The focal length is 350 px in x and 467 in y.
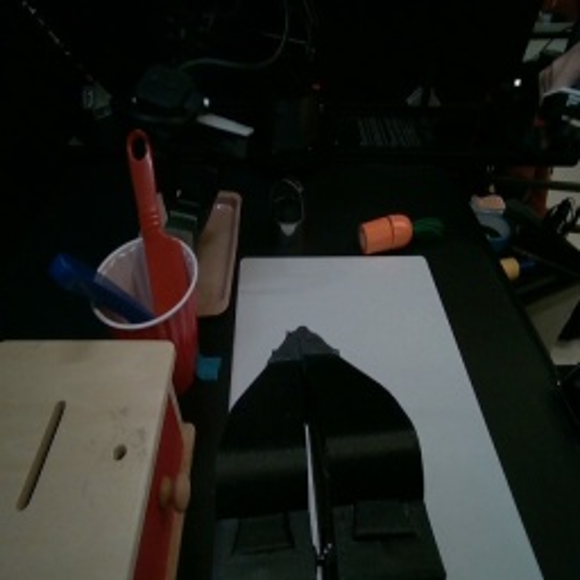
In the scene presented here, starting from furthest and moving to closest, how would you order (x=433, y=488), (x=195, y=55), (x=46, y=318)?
(x=195, y=55) → (x=46, y=318) → (x=433, y=488)

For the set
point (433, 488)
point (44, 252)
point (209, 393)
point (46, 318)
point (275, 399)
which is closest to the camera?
point (275, 399)

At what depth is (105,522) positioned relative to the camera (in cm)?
20.3

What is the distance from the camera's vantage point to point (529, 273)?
728mm

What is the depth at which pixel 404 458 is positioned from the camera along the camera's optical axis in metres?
0.071

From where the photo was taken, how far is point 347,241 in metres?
0.518

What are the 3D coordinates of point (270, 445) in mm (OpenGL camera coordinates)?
(-5, -26, -82)

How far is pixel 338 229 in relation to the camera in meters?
0.532

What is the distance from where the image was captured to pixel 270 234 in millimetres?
526

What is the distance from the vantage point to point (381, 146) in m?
0.666

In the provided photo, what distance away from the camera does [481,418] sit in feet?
1.168

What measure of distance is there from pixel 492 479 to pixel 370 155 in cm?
46.4

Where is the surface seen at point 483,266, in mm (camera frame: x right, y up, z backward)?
(272, 32, -489)

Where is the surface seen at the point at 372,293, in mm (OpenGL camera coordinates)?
(107, 3, -455)

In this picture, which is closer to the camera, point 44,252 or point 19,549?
point 19,549

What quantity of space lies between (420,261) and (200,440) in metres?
0.340

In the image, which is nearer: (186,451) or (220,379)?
(186,451)

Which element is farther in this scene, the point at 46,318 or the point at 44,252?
the point at 44,252

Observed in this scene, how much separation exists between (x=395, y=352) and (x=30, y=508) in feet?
1.119

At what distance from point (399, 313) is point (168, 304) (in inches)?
10.71

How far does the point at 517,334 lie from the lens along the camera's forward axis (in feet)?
1.380

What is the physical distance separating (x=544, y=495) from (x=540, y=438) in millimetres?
46

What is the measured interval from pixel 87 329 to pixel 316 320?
28.2 cm
